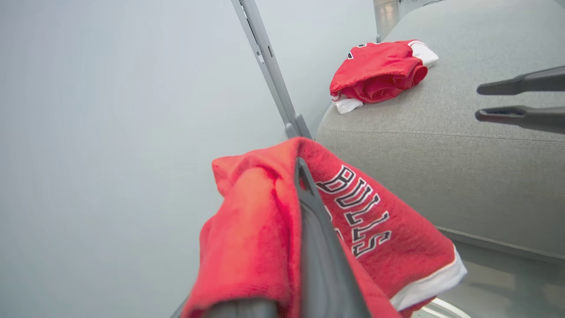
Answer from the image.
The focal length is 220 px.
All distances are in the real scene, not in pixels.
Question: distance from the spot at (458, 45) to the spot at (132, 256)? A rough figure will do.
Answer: about 90 centimetres

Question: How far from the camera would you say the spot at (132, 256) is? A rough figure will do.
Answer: about 46 centimetres

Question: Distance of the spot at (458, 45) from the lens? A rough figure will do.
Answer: about 49 centimetres

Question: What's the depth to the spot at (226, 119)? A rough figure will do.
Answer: about 61 centimetres

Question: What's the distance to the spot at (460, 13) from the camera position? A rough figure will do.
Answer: about 68 centimetres

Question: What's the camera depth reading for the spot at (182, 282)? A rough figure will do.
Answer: about 55 centimetres

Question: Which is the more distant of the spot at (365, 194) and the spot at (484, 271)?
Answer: the spot at (484, 271)

